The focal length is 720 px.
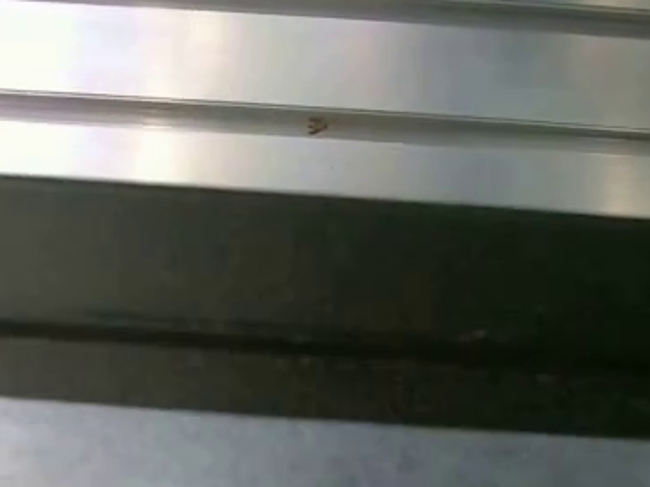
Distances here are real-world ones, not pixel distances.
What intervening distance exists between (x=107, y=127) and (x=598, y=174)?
155mm

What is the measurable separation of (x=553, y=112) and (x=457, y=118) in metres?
0.030

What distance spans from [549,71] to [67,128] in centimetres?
15.3

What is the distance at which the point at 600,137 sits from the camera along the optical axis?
8.98 inches

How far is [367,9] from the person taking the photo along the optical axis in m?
0.236

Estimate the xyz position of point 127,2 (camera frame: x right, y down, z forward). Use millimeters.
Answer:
(-63, -76, 236)

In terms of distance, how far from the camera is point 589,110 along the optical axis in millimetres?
228

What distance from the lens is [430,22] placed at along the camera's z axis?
0.769 ft

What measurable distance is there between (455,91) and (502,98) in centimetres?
1.5

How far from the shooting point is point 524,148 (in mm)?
228

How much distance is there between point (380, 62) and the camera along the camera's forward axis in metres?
0.232

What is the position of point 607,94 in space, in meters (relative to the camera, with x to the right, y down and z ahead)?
(0.089, -0.047, 0.229)

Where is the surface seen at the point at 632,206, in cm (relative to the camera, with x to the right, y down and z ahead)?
(9.5, -1.1, 22.1)

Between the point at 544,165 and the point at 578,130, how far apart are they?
0.050 feet

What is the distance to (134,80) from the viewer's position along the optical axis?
231 mm

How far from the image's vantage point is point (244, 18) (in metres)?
0.234

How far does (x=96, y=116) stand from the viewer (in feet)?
0.758

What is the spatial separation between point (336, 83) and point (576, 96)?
0.249ft
